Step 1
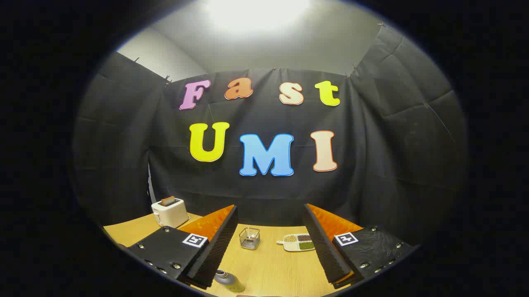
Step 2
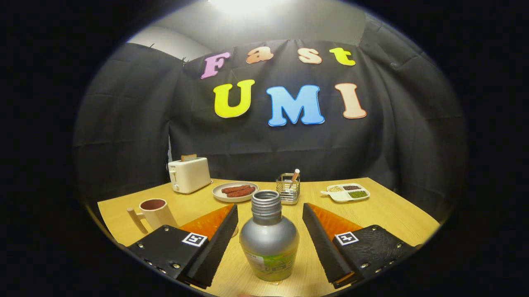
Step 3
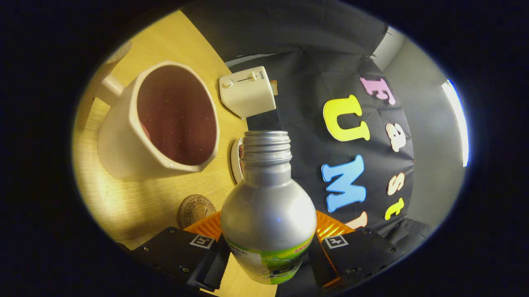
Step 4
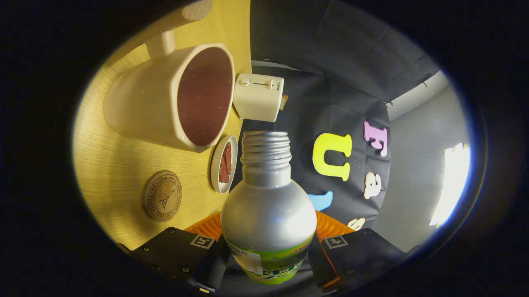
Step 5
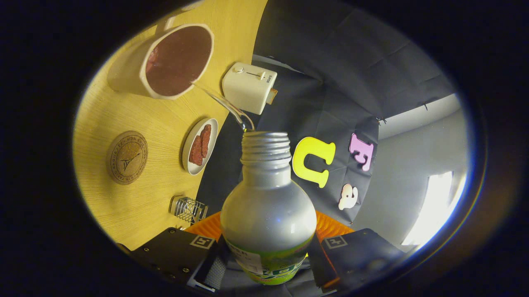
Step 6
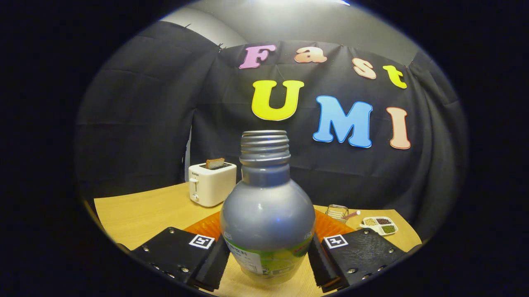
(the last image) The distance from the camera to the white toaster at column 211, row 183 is 17.8 inches.
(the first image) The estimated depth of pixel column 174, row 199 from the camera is 25.7 inches.
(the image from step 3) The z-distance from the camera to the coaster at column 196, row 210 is 6.2 inches.
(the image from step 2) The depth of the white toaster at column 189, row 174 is 21.6 inches.
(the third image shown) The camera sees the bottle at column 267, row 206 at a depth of 2.8 inches.
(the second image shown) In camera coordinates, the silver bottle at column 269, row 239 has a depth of 4.0 inches.
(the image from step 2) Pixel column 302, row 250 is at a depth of 8.0 inches.
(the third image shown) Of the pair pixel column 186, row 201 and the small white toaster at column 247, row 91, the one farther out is the small white toaster at column 247, row 91.
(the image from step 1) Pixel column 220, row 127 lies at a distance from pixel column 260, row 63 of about 56.7 inches.
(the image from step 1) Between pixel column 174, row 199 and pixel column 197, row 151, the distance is 17.3 inches.
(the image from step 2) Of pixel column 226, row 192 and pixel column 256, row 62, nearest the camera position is pixel column 226, row 192.
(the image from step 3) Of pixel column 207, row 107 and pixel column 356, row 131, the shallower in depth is pixel column 207, row 107.
